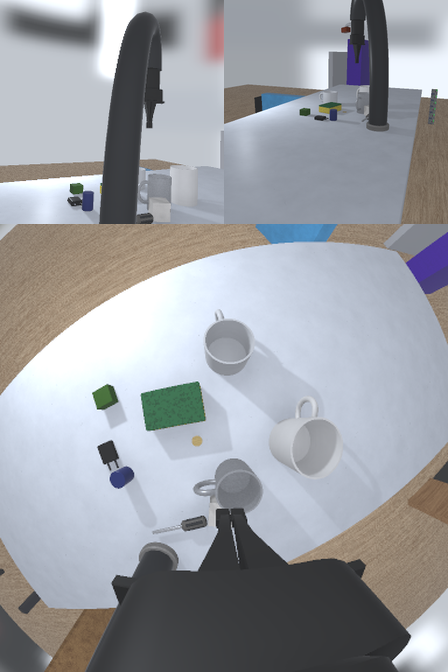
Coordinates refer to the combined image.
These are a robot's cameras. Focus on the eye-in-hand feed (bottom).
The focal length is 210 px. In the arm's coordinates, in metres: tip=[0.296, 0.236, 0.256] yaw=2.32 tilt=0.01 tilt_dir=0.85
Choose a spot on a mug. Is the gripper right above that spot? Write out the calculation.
Mug: pixel (233, 485)
Going straight down, the gripper lands at: (219, 458)
Offset right in the image ≈ 0.025 m
Offset up in the image ≈ -0.054 m
Image right, in the arm's axes = (cos(yaw), sin(yaw)) = (cos(2.32), sin(2.32)) = (-0.681, 0.732)
Image up, in the arm's axes = (-sin(yaw), cos(yaw)) = (-0.732, -0.681)
Move = offset right · image right + offset up · image up = 0.025 · (-0.681, 0.732) + (-0.054) · (-0.732, -0.681) = (0.023, 0.055) m
New position = tip + move = (0.296, 0.236) + (0.023, 0.055) = (0.319, 0.291) m
Distance to move = √(0.023² + 0.055²) = 0.060 m
Lined up (within 0.02 m)? 0.060 ≥ 0.02, so no
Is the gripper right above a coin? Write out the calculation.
Coin: pixel (196, 441)
Going straight down, the gripper lands at: (219, 458)
Offset right in the image ≈ -0.043 m
Offset up in the image ≈ 0.033 m
Image right, in the arm's axes = (cos(yaw), sin(yaw)) = (cos(2.32), sin(2.32)) = (-0.681, 0.732)
Image up, in the arm's axes = (-sin(yaw), cos(yaw)) = (-0.732, -0.681)
Move = offset right · image right + offset up · image up = -0.043 · (-0.681, 0.732) + 0.033 · (-0.732, -0.681) = (0.005, -0.054) m
New position = tip + move = (0.296, 0.236) + (0.005, -0.054) = (0.301, 0.182) m
Distance to move = √(0.005² + (-0.054)²) = 0.054 m
Lined up (within 0.02 m)? 0.054 ≥ 0.02, so no
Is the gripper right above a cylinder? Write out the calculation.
Cylinder: pixel (121, 477)
Going straight down, the gripper lands at: (219, 458)
Offset right in the image ≈ -0.178 m
Offset up in the image ≈ -0.024 m
Image right, in the arm's axes = (cos(yaw), sin(yaw)) = (cos(2.32), sin(2.32)) = (-0.681, 0.732)
Image up, in the arm's axes = (-sin(yaw), cos(yaw)) = (-0.732, -0.681)
Move = offset right · image right + offset up · image up = -0.178 · (-0.681, 0.732) + (-0.024) · (-0.732, -0.681) = (0.139, -0.114) m
New position = tip + move = (0.296, 0.236) + (0.139, -0.114) = (0.435, 0.122) m
Distance to move = √(0.139² + (-0.114)²) = 0.180 m
Lined up (within 0.02 m)? 0.180 ≥ 0.02, so no
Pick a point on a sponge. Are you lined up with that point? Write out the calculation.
Sponge: pixel (173, 406)
Going straight down, the gripper lands at: (219, 458)
Offset right in the image ≈ -0.078 m
Offset up in the image ≈ 0.097 m
Image right, in the arm's axes = (cos(yaw), sin(yaw)) = (cos(2.32), sin(2.32)) = (-0.681, 0.732)
Image up, in the arm's axes = (-sin(yaw), cos(yaw)) = (-0.732, -0.681)
Move = offset right · image right + offset up · image up = -0.078 · (-0.681, 0.732) + 0.097 · (-0.732, -0.681) = (-0.018, -0.123) m
New position = tip + move = (0.296, 0.236) + (-0.018, -0.123) = (0.278, 0.113) m
Distance to move = √((-0.018)² + (-0.123)²) = 0.124 m
Lined up (within 0.02 m)? 0.124 ≥ 0.02, so no
